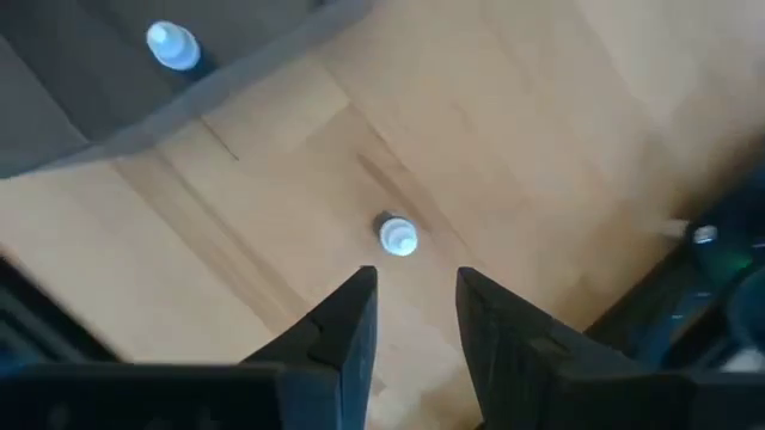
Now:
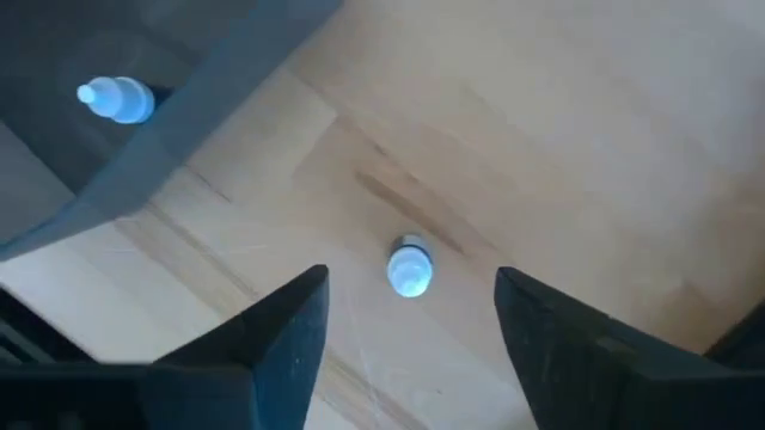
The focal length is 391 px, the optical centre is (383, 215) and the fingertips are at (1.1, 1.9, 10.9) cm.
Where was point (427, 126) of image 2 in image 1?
[420, 125]
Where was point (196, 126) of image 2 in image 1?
[231, 84]
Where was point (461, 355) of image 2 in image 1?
[417, 320]
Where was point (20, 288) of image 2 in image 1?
out of view
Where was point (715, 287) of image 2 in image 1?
[599, 278]
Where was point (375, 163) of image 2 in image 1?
[375, 148]
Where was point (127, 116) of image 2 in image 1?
[175, 62]
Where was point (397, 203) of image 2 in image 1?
[387, 186]
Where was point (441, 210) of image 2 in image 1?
[420, 196]
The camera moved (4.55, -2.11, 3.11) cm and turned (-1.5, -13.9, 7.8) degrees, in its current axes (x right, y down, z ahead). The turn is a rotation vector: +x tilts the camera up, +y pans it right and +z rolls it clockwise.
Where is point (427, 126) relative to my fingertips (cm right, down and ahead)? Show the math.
Same point in image 1: (420, 125)
Lens distortion: small
With the camera's turn undone = (420, 125) rotated by (1.5, 13.9, -7.8) degrees = (506, 98)
Shift in x = 506 - 427 = 79 px
Pixels from centre = 506 - 383 = 123 px
Depth = (focal length · move right - pixels from centre · move ahead) / shift = (391 · 4.55 - 123 · 3.11) / 79 = (1779.05 - 382.53) / 79 = 1396.52 / 79 = 17.7 cm
Right of the camera = (x - centre x) · depth / focal length = (427 - 383) · 17.7 / 391 = 2.0 cm
Down from the camera = (y - centre y) · depth / focal length = (126 - 215) · 17.7 / 391 = -4.0 cm
From the fingertips = (right, down, depth) - fingertips = (2.0, -4.0, 17.7) - (1.1, 1.9, 10.9) = (0.9, -5.9, 6.8) cm
If I closed now, would that point be between the fingertips? no
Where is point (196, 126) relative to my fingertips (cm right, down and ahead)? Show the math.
Same point in image 1: (231, 84)
Lens distortion: small
With the camera's turn undone = (231, 84) rotated by (1.5, 13.9, -7.8) degrees = (316, 96)
Shift in x = 316 - 196 = 120 px
Pixels from centre = 316 - 383 = -67 px
Depth = (focal length · move right - pixels from centre · move ahead) / shift = (391 · 4.55 - (-67) · 3.11) / 120 = (1779.05 - (-208.37)) / 120 = 1987.42 / 120 = 16.6 cm
Right of the camera = (x - centre x) · depth / focal length = (196 - 383) · 16.6 / 391 = -7.9 cm
Down from the camera = (y - centre y) · depth / focal length = (126 - 215) · 16.6 / 391 = -3.8 cm
From the fingertips = (right, down, depth) - fingertips = (-7.9, -3.8, 16.6) - (1.1, 1.9, 10.9) = (-9.0, -5.7, 5.7) cm
If I closed now, would that point be between the fingertips? no
